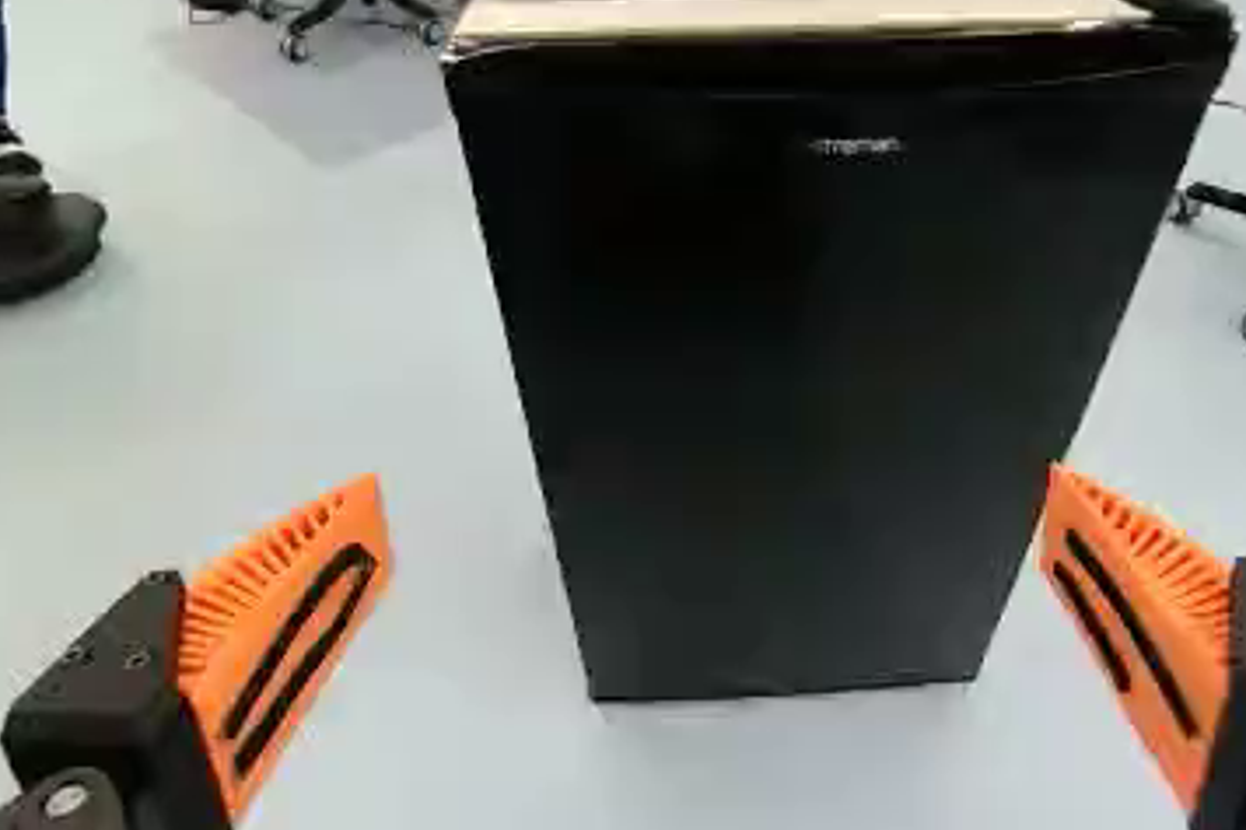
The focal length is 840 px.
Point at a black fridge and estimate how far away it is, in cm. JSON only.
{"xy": [827, 138], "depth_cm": 50.8}
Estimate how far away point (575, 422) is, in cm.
66.2
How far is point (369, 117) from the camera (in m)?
2.15
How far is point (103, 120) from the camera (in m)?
2.15
